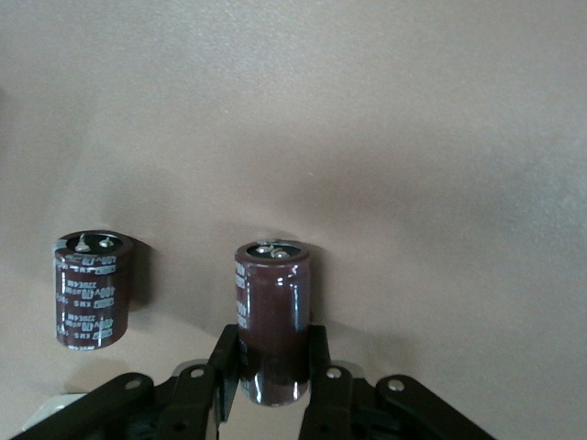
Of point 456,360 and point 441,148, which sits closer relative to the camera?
point 441,148

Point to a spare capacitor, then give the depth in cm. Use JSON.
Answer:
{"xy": [90, 291], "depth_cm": 14.5}

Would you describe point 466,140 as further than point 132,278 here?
No

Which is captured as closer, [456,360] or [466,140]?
[466,140]

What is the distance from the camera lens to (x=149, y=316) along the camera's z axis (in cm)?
17.7

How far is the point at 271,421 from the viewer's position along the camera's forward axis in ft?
0.61

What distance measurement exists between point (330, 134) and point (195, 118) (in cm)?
5.5

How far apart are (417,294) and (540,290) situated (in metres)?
0.05

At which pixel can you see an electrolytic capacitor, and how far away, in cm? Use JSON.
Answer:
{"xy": [272, 302], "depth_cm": 13.2}

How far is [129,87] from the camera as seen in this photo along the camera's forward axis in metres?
0.14

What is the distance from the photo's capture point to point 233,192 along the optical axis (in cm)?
15.0

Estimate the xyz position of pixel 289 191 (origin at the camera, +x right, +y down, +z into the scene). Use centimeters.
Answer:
(-0.3, -1.3, 14.6)

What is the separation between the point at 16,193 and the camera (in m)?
0.17

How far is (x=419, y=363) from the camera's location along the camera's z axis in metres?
0.16

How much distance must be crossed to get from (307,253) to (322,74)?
6.8 centimetres

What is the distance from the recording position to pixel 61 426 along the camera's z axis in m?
0.09

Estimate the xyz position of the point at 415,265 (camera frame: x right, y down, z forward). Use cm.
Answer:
(4.9, 1.7, 14.7)

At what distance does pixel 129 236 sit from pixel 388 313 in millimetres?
123

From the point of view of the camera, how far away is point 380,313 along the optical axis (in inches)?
6.14
